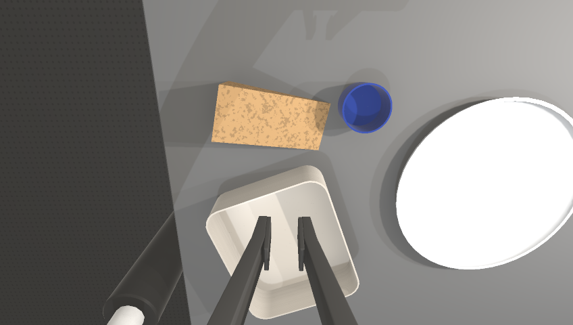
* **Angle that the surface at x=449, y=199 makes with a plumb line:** 90°
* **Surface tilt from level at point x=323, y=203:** 0°
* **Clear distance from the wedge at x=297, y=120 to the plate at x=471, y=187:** 11.7 centimetres
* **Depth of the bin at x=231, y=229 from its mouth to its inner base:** 5.3 centimetres
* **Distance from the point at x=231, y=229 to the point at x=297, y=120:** 19.6 centimetres
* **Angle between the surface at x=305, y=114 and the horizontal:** 23°
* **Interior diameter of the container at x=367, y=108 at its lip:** 5.5 centimetres
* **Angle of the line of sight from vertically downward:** 20°
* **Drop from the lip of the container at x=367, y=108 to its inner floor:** 3.2 centimetres
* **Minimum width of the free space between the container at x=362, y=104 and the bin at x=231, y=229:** 7.3 centimetres
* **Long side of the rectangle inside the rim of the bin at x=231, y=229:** 18.7 centimetres
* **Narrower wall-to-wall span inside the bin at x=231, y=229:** 16.1 centimetres
